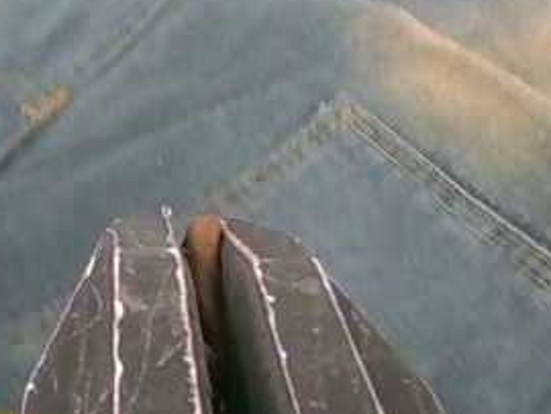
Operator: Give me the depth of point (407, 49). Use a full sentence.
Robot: In this image, the depth of point (407, 49) is roughly 311 millimetres.
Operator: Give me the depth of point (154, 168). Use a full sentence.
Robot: In this image, the depth of point (154, 168) is roughly 281 millimetres.
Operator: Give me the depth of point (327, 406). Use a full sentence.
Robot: In this image, the depth of point (327, 406) is roughly 67 millimetres.
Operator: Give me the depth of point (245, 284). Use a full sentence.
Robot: In this image, the depth of point (245, 284) is roughly 80 millimetres.
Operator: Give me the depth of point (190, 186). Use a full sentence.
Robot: In this image, the depth of point (190, 186) is roughly 278 millimetres.
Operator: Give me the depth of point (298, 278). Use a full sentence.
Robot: In this image, the depth of point (298, 278) is roughly 81 millimetres.
